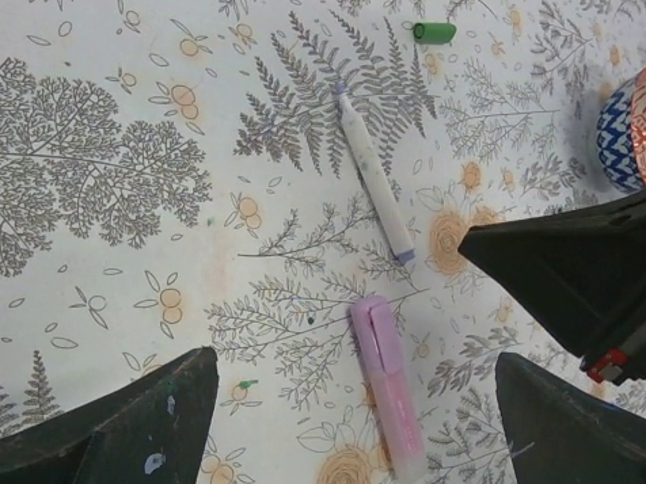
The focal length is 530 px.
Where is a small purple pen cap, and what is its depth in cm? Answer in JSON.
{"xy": [372, 315], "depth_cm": 30.0}
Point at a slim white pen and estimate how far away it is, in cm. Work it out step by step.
Position in the image: (357, 133)
Edge pixels: (337, 86), (408, 261)
Size in the image = sqrt((408 - 337)^2 + (261 - 86)^2) = 189 px
Real size: about 11.3 cm
Distance = focal length * real size / size in the image = 530 * 11.3 / 189 = 31.7 cm
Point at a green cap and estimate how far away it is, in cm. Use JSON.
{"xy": [426, 31], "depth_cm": 34.3}
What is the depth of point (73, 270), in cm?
22.0
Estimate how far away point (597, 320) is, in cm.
23.6
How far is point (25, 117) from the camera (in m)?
0.210
